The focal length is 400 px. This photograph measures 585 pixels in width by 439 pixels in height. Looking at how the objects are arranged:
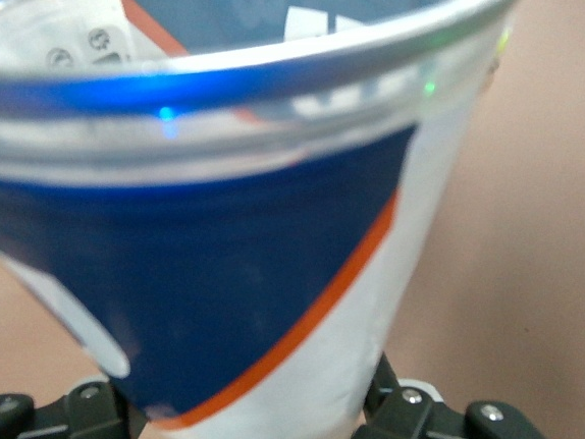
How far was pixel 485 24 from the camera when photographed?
0.837ft

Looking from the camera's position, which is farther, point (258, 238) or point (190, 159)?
point (190, 159)

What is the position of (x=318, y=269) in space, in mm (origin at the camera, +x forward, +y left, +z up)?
(95, -6, -12)

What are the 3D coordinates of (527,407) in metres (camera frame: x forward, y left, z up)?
(0.333, -0.197, -0.158)

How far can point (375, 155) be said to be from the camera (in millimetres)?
111

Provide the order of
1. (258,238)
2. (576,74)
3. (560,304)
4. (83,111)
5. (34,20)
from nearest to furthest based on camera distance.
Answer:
(258,238) → (83,111) → (34,20) → (560,304) → (576,74)

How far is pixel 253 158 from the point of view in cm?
11.4

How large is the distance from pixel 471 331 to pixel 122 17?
0.369 meters

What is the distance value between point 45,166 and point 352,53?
10.8 cm

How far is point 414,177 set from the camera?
0.134m

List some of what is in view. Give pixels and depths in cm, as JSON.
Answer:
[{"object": "can", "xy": [265, 223], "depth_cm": 8.7}]

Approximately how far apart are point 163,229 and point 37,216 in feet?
0.106

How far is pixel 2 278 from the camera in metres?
0.406

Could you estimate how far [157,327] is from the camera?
0.297 feet

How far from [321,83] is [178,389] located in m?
0.102

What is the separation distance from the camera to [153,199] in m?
0.089

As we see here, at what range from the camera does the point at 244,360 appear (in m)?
0.096

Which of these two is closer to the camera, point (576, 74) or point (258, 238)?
point (258, 238)
